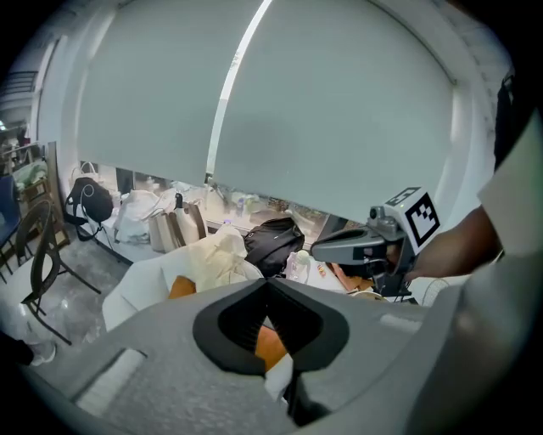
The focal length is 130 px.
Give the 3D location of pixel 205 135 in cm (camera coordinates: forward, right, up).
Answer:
(53.4, -31.0, 39.6)

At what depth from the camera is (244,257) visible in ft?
1.787

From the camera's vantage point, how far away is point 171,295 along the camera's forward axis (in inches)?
15.31

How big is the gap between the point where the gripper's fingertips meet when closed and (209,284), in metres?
0.457

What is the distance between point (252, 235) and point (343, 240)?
0.657m

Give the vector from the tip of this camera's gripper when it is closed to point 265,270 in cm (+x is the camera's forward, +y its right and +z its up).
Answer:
(54.3, -2.7, -23.8)

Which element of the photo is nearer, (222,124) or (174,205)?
(222,124)

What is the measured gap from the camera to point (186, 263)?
0.460 meters

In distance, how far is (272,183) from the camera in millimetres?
643

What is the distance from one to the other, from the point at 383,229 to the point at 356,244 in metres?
0.051

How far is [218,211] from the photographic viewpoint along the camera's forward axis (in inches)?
42.03

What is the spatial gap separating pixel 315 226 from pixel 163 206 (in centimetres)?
106.9

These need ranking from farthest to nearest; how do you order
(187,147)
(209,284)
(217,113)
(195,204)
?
(195,204), (187,147), (217,113), (209,284)

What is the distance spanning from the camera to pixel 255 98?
0.470m

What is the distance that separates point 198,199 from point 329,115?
87.7 centimetres

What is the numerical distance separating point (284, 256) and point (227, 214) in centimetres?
67.4

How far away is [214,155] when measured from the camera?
58.3cm

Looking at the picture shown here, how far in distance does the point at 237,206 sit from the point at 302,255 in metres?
0.699

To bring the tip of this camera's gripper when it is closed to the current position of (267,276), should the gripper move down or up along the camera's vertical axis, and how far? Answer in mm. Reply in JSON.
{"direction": "down", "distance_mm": 274}

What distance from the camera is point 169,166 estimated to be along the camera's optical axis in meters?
0.591

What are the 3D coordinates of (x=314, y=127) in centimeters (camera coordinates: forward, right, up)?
(52.2, 21.7, 42.5)

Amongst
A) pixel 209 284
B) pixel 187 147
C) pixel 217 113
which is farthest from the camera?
pixel 187 147

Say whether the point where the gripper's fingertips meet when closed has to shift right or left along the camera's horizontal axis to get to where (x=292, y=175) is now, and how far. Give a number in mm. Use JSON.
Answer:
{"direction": "right", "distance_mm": 110}

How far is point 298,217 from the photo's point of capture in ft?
3.504

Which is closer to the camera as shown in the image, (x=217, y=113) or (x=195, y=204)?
(x=217, y=113)

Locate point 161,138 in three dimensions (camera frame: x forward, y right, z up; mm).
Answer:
(519, -591, 430)

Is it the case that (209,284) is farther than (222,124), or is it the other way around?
(222,124)
